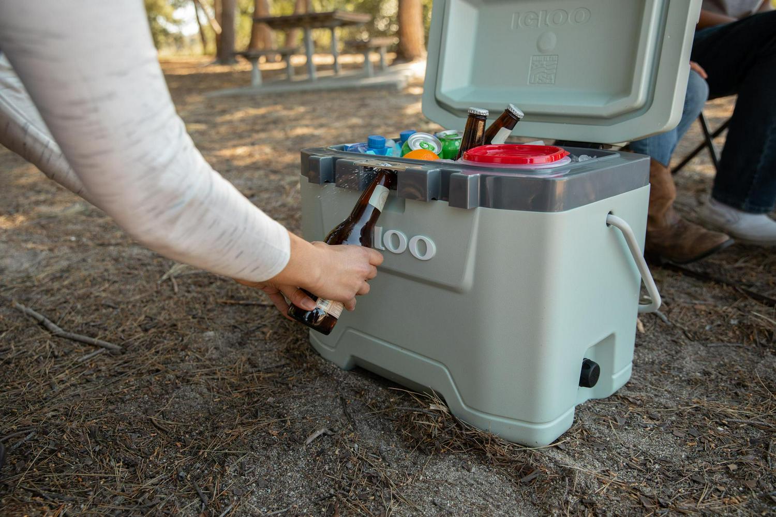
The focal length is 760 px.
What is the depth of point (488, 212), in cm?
91.8
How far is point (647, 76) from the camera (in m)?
1.091
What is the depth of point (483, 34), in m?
1.314
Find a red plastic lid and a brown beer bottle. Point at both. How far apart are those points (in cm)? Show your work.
Red plastic lid: pixel (515, 154), depth: about 98.5 cm
Brown beer bottle: pixel (348, 235), depth: about 105.1 cm
Offset across the image: about 24.1 cm
Depth offset = 105.1 - 98.5 = 6.6 cm
Distance = sqrt(offset across the image^2 + depth offset^2) = sqrt(24.1^2 + 6.6^2) = 25.0 cm
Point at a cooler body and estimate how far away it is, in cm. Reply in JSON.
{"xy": [492, 283], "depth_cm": 94.7}
